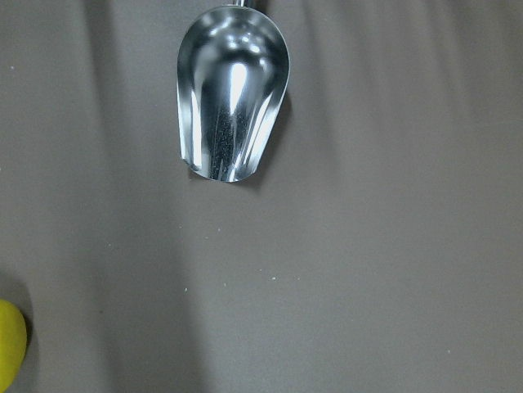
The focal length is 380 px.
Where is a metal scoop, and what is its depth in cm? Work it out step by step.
Pixel: (233, 56)
Edge pixels: (177, 90), (284, 90)
Apparent size = 284 - 177 = 107 px
Real size: about 9.3 cm
Depth = focal length * real size / apparent size = 380 * 9.3 / 107 = 33.0 cm
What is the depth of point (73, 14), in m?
0.36
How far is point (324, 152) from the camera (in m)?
0.36
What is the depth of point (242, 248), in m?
0.35
